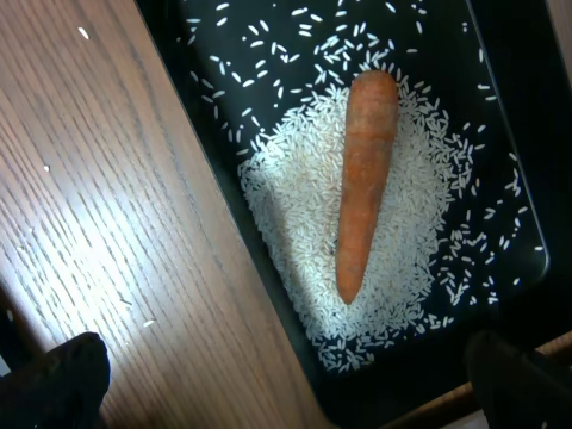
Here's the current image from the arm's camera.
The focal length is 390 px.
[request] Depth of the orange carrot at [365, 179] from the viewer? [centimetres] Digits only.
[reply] 20.9
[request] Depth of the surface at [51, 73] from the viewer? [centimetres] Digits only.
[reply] 20.4
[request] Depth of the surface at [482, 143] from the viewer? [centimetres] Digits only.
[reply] 23.7
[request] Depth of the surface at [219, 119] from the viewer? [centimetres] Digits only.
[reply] 21.5
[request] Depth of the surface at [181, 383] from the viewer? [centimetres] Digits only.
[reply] 23.6
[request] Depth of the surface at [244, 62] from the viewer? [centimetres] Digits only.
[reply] 21.3
